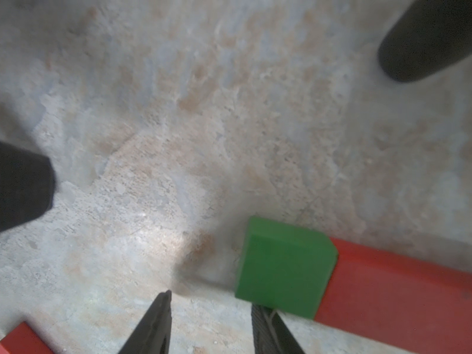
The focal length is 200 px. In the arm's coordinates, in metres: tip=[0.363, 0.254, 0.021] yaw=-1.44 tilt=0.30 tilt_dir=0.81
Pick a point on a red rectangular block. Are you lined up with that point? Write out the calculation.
Red rectangular block: pixel (410, 294)
Spot straight below the gripper: (214, 288)
Error right in the image ≈ 0.071 m
Error up in the image ≈ 0.022 m (measured in the arm's xy plane; from this camera angle, the point appears below the landing spot)
Image right, in the arm's axes = (cos(yaw), sin(yaw)) = (cos(-1.44), sin(-1.44)) = (0.130, -0.991)
Image up, in the arm's axes = (-sin(yaw), cos(yaw)) = (0.991, 0.130)
Move = error right * image right + error up * image up = 0.071 * (0.130, -0.991) + 0.022 * (0.991, 0.130) = (0.031, -0.068) m
New position = tip + move = (0.363, 0.254) + (0.031, -0.068) = (0.394, 0.186) m
Distance to move = sqrt(0.031^2 + (-0.068)^2) = 0.075 m
Lined up (within 0.02 m)? 0.075 >= 0.02, so no
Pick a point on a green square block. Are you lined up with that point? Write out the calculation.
Green square block: pixel (284, 266)
Spot straight below the gripper: (214, 288)
Error right in the image ≈ 0.029 m
Error up in the image ≈ 0.027 m
Image right, in the arm's axes = (cos(yaw), sin(yaw)) = (cos(-1.44), sin(-1.44)) = (0.130, -0.991)
Image up, in the arm's axes = (-sin(yaw), cos(yaw)) = (0.991, 0.130)
Move = error right * image right + error up * image up = 0.029 * (0.130, -0.991) + 0.027 * (0.991, 0.130) = (0.031, -0.025) m
New position = tip + move = (0.363, 0.254) + (0.031, -0.025) = (0.394, 0.229) m
Distance to move = sqrt(0.031^2 + (-0.025)^2) = 0.040 m
Lined up (within 0.02 m)? 0.040 >= 0.02, so no
